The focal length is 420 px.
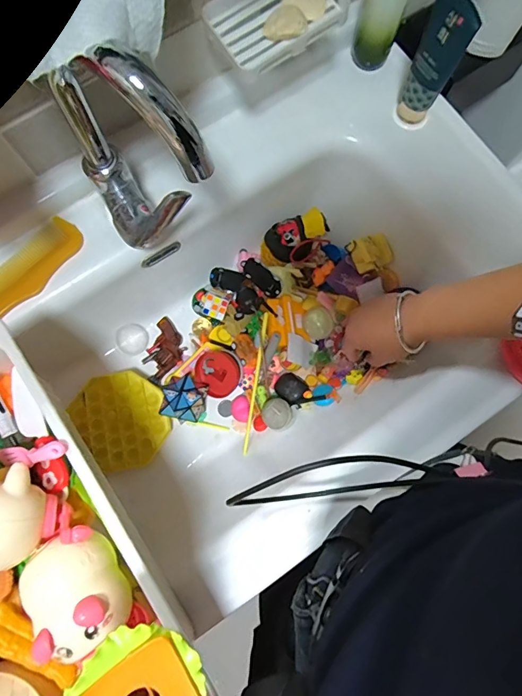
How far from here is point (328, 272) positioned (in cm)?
57.7

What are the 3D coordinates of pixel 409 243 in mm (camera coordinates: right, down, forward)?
(192, -135, 548)

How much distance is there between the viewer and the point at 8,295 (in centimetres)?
48.2

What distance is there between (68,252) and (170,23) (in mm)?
258

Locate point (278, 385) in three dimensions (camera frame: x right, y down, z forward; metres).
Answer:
(0.025, 0.052, 0.589)

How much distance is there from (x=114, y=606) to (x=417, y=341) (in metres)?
0.36

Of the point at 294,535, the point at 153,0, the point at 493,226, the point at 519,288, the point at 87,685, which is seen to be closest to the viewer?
the point at 87,685

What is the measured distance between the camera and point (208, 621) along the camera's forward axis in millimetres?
411

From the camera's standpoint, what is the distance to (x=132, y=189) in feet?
1.46

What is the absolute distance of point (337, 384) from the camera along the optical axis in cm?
57.0

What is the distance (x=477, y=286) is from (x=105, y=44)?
34.1 centimetres

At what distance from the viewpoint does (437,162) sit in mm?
517

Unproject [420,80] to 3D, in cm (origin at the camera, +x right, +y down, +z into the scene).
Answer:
(17.5, -29.4, 46.5)

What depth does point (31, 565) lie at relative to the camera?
345 millimetres

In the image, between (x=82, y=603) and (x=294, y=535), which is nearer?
(x=82, y=603)

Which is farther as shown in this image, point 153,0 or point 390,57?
point 390,57

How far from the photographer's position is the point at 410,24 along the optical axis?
0.62 m

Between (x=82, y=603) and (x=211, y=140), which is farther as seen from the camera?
(x=211, y=140)

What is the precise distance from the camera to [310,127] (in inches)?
20.70

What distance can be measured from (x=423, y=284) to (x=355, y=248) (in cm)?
10.0

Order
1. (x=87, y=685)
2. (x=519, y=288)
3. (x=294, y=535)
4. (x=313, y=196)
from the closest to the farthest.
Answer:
(x=87, y=685), (x=519, y=288), (x=294, y=535), (x=313, y=196)

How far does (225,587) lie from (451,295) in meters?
0.36
